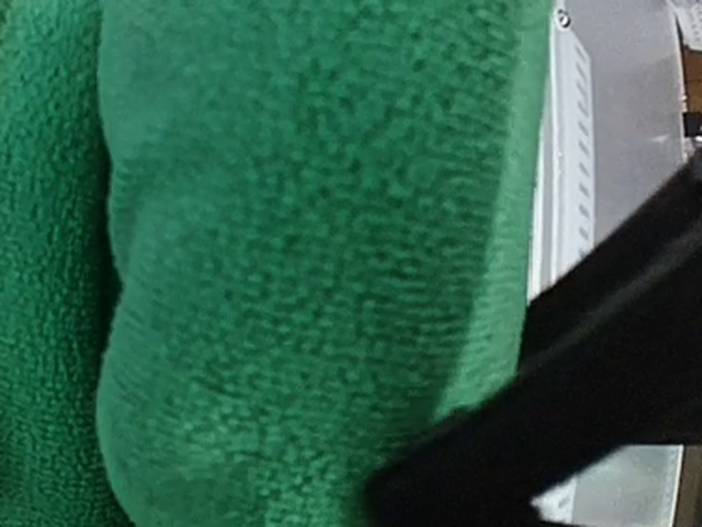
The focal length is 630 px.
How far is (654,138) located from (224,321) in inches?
20.07

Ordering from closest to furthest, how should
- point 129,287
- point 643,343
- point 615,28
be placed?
point 643,343, point 129,287, point 615,28

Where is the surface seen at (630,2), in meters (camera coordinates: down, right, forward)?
(-0.212, 0.234, 0.455)

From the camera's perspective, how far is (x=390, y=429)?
61mm

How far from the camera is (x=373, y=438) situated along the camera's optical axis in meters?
0.061

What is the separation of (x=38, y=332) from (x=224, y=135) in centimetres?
4.5

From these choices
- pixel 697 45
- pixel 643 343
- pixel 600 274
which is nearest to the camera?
pixel 643 343

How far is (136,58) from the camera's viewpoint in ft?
0.211

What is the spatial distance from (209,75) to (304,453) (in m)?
0.039

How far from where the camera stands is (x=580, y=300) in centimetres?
10.2

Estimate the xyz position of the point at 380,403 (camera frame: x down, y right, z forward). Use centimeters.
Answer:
(1.4, 0.3, 6.1)

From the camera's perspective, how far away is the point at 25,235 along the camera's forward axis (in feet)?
0.262

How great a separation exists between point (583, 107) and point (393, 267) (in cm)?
29.5

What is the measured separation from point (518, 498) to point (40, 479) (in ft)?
0.231

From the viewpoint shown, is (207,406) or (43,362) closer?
(207,406)

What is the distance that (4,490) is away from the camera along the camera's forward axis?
0.081m

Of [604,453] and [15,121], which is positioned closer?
[604,453]

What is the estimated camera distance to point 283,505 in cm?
6.1

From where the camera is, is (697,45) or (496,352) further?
(697,45)

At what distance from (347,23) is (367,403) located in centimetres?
3.6

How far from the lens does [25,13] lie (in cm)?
8.0

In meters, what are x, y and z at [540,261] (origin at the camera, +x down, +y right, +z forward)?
(-0.001, 0.081, 0.258)

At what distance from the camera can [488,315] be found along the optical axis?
0.204 ft
